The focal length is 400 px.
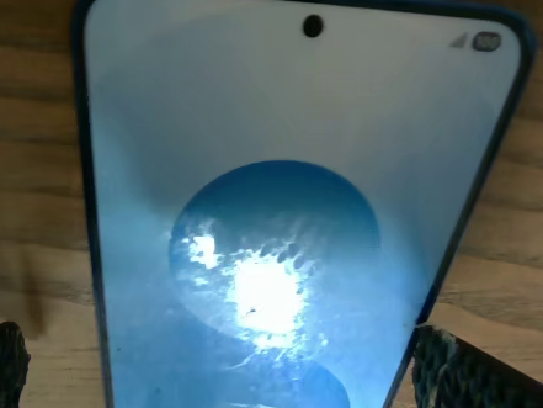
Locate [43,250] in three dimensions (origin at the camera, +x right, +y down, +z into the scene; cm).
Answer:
(-5.1, 1.1, 8.4)

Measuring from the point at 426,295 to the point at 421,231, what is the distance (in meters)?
0.02

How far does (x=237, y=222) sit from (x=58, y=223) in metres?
0.04

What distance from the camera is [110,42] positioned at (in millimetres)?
64

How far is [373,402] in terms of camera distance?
0.370 feet

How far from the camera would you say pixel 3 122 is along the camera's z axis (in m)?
0.07

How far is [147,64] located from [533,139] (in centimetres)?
7.9

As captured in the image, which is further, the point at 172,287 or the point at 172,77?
the point at 172,287

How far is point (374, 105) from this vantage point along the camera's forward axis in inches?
2.92

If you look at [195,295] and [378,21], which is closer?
[378,21]

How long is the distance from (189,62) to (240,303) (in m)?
0.05

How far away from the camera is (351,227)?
0.280 feet

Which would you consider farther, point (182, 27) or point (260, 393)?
point (260, 393)

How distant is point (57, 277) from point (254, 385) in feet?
0.19

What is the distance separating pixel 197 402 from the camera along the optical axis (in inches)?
4.17

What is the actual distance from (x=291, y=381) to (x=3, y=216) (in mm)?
80

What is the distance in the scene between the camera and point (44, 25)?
6.5 cm

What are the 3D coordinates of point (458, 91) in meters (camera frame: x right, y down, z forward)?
(0.033, -0.020, 0.076)

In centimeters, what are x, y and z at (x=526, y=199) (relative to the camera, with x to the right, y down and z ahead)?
(5.6, -0.1, 9.5)

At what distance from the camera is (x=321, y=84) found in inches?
2.80

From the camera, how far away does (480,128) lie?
0.262 feet
